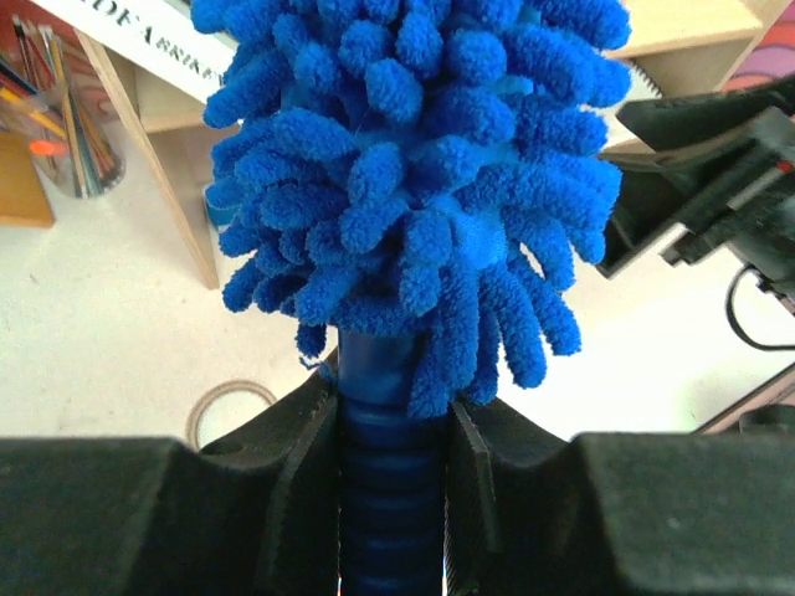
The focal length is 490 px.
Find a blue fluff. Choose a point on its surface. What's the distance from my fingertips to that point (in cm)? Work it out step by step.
Where the fingertips would meet: pixel (392, 356), depth ≈ 14.9 cm
Blue fluff: pixel (476, 58), depth ≈ 8.1 cm
Forward = object depth - fingertip depth = 8.1 - 14.9 = -6.8 cm
Right of the fingertips ≈ 1.5 cm
Down from the fingertips ≈ -5.8 cm
Total distance = √(forward² + right² + down²) = √((-6.8)² + 1.5² + (-5.8)²) = 9.1 cm
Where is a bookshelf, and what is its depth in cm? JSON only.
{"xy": [688, 44], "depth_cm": 44.8}
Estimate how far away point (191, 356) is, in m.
0.52
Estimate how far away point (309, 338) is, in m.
0.11
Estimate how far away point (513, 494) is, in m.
0.05
